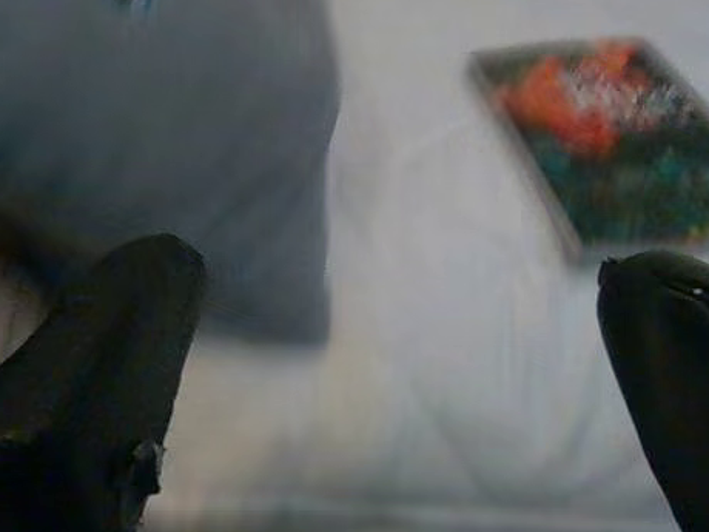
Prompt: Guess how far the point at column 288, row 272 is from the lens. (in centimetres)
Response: 28.0cm

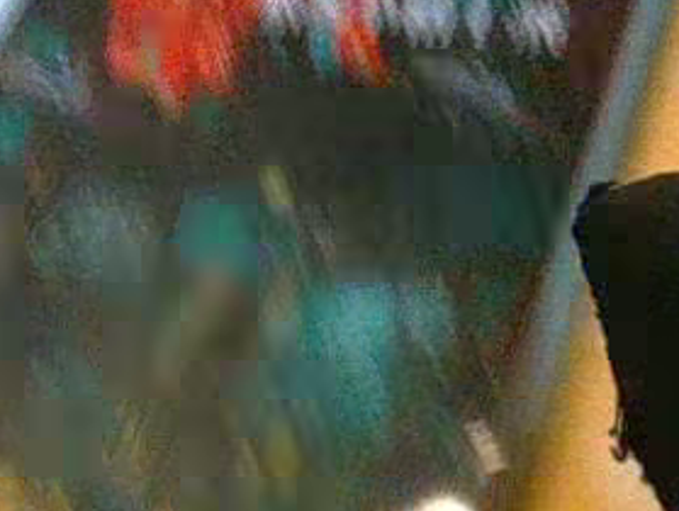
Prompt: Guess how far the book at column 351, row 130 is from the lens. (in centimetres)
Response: 18.3cm

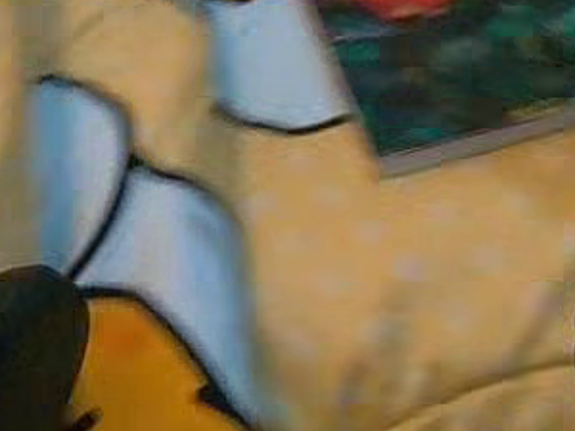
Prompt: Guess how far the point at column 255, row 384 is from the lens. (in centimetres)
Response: 29.2cm

